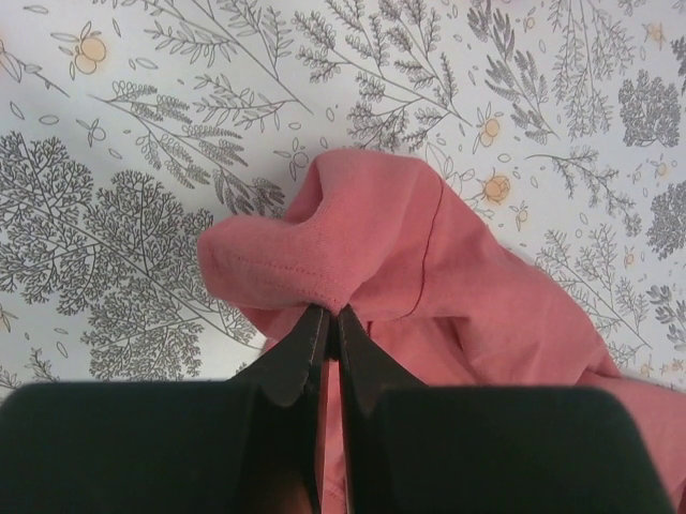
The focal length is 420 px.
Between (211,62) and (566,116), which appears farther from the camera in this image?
(566,116)

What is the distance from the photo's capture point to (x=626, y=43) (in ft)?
0.93

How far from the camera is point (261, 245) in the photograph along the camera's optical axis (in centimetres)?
15.6

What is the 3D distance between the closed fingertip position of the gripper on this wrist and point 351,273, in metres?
0.02

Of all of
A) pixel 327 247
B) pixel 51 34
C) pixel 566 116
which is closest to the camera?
pixel 327 247

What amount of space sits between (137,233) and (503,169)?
221mm

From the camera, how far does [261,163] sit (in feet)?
0.72

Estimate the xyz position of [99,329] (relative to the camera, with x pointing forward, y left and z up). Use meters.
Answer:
(0.209, 0.118, -0.034)

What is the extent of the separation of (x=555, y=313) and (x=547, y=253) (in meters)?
0.04

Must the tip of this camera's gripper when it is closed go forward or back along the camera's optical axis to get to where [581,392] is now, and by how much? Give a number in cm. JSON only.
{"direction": "back", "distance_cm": 11.6}

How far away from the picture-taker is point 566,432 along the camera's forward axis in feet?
0.10

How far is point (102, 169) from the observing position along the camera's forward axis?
196mm

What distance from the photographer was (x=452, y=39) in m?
0.24

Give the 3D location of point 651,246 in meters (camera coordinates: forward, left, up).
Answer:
(0.332, -0.253, 0.011)

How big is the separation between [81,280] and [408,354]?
7.63 inches

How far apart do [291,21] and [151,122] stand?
8.6 cm

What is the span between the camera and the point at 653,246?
13.11 inches

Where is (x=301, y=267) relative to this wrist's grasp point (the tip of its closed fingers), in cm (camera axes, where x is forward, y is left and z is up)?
(0.1, 1.0, 1.6)

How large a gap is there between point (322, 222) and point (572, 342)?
0.720 feet

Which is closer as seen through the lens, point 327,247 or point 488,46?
point 327,247

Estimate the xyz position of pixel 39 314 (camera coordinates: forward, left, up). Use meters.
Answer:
(0.199, 0.141, -0.026)

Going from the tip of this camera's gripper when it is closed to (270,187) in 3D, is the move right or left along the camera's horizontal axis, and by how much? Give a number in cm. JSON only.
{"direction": "left", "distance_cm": 3.3}

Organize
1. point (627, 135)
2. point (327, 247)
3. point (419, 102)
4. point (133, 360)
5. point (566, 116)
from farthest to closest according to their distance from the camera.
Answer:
point (627, 135)
point (566, 116)
point (419, 102)
point (133, 360)
point (327, 247)

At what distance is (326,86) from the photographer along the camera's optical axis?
22.3 cm

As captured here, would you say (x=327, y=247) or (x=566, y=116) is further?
(x=566, y=116)

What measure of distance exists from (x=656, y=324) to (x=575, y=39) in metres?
0.25

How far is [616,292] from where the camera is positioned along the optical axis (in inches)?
12.96
